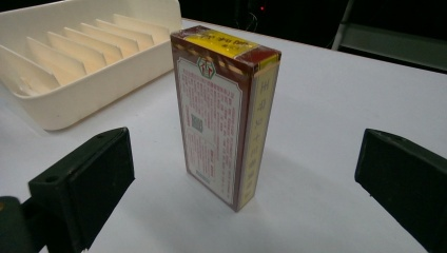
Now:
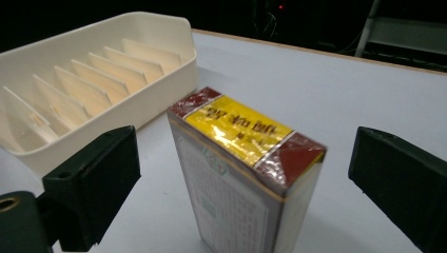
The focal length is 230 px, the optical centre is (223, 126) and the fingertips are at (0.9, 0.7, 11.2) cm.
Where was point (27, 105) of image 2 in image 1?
[27, 59]
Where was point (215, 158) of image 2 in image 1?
[206, 64]
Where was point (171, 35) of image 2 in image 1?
[161, 12]
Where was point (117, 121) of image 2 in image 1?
[111, 81]
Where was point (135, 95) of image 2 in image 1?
[128, 58]
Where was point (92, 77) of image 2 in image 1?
[88, 41]
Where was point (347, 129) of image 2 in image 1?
[311, 98]
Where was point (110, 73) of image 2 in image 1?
[104, 39]
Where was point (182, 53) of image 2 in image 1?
[171, 28]
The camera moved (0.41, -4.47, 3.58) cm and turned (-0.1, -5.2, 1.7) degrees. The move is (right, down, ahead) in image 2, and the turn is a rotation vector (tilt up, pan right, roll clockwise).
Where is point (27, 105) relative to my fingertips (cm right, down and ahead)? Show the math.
Same point in image 1: (27, 59)
Lens distortion: small
Corrected for the turn = (27, 59) rotated by (0.1, 5.2, -1.7) degrees = (59, 68)
Disparity in y = 68 − 105 = -37 px
Pixels from centre = 68 − 126 = -58 px
Depth = (focal length × move down − pixels from centre × move ahead) / disparity = (230 × (-4.47) − (-58) × 3.58) / (-37) = (-1028.1 − (-207.64)) / (-37) = -820.46 / (-37) = 22.2 cm
Right of the camera ≈ -19.1 cm
Down from the camera ≈ -2.0 cm
From the fingertips = (right, down, depth) − fingertips = (-19.1, -2.0, 22.2) − (0.9, 0.7, 11.2) = (-20.0, -2.7, 11.0) cm
Between the fingers? no
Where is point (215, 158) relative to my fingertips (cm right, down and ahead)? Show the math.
Same point in image 1: (206, 64)
Lens distortion: small
Corrected for the turn = (206, 64) rotated by (0.1, 5.2, -1.7) degrees = (225, 64)
Disparity in y = 64 − 158 = -94 px
Pixels from centre = 64 − 126 = -62 px
Depth = (focal length × move down − pixels from centre × move ahead) / disparity = (230 × (-4.47) − (-62) × 3.58) / (-94) = (-1028.1 − (-221.96)) / (-94) = -806.14 / (-94) = 8.6 cm
Right of the camera = (x − centre x) × depth / focal length = (215 − 223) × 8.6 / 230 = -0.3 cm
Down from the camera = (y − centre y) × depth / focal length = (158 − 126) × 8.6 / 230 = 1.2 cm
From the fingertips = (right, down, depth) − fingertips = (-0.3, 1.2, 8.6) − (0.9, 0.7, 11.2) = (-1.2, 0.5, -2.6) cm
Between the fingers? maybe
